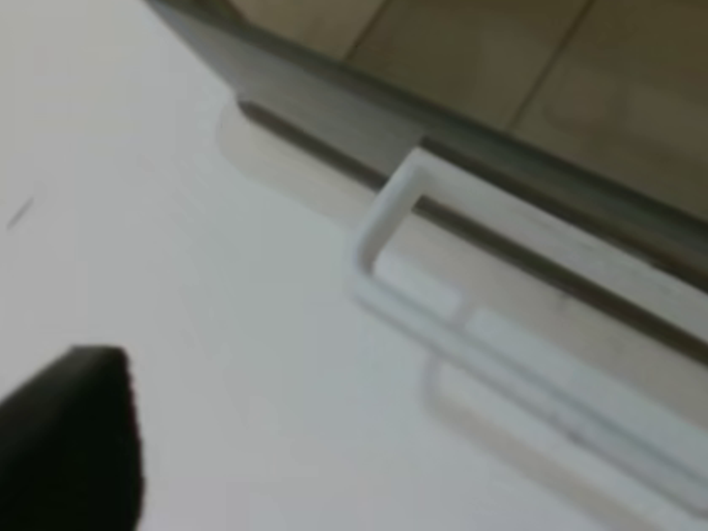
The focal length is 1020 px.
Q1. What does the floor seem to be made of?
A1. Beige or brownish tiles

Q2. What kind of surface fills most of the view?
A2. A smooth, shiny white surface

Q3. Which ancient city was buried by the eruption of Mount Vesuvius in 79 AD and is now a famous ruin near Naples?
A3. Pompeii

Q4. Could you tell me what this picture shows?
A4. A blurry, tilted close-up shows a white loop-shaped handle by the edge of a smooth white surface, with a tiled floor beyond and a dark shape in the lower left corner.

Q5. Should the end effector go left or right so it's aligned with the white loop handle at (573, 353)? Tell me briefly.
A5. Right, judging by the image.

